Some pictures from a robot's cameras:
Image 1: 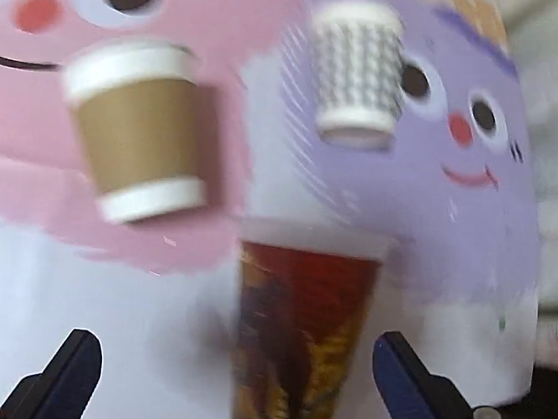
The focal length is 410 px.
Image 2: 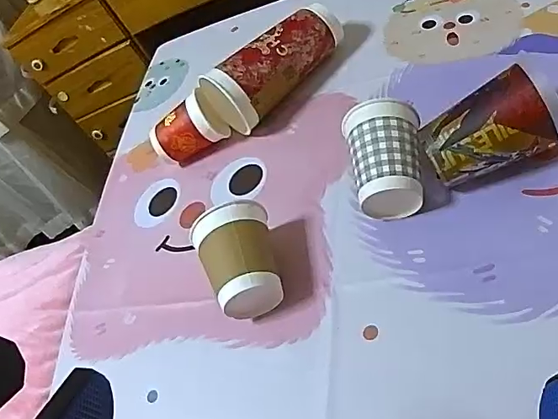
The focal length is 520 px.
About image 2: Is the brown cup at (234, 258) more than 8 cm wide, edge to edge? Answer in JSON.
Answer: {"answer": false}
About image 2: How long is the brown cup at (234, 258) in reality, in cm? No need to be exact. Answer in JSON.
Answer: {"answer_cm": 10}
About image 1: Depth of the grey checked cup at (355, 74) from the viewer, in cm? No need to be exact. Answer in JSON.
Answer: {"answer_cm": 24}
